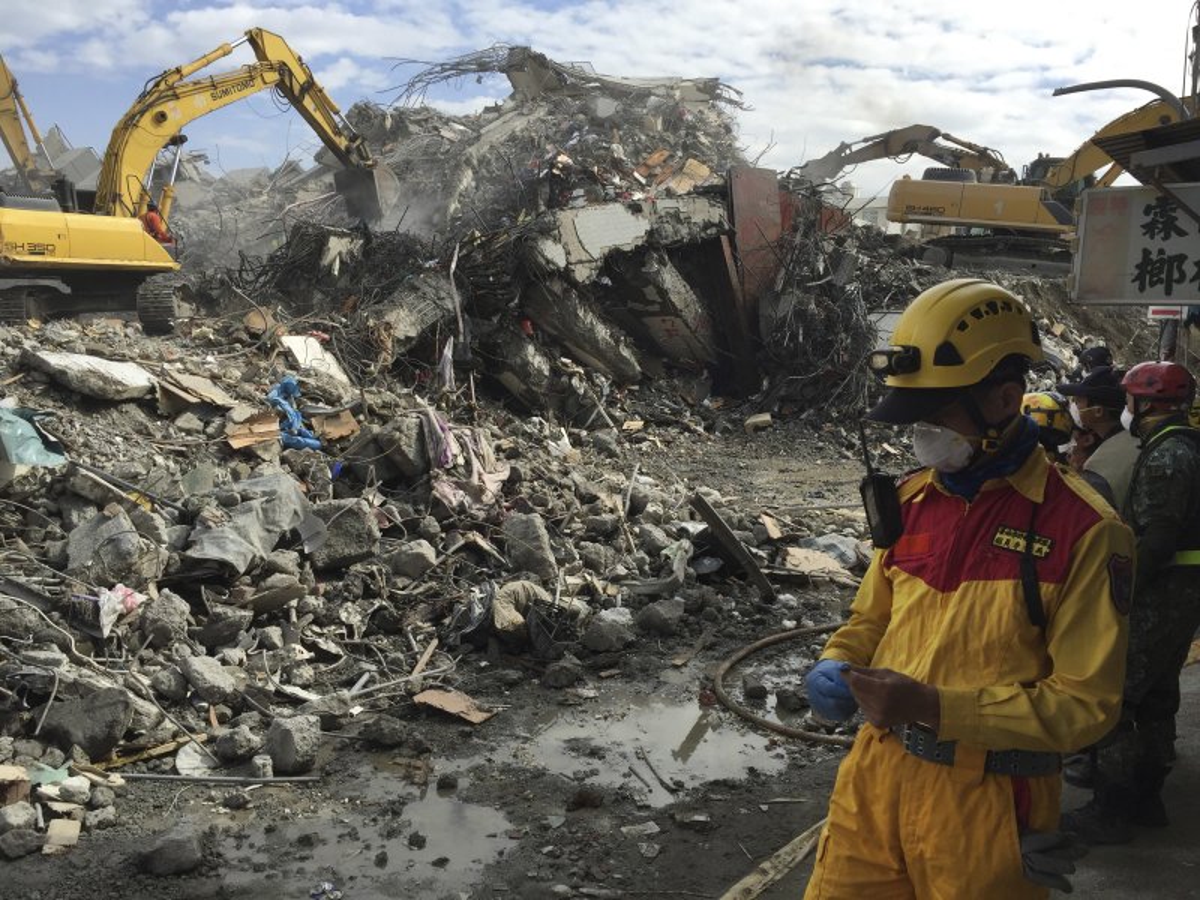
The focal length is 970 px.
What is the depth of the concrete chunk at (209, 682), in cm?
484.4
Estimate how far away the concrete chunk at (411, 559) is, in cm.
647.7
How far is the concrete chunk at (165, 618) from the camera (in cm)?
515.2
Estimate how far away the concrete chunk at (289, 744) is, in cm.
437.1
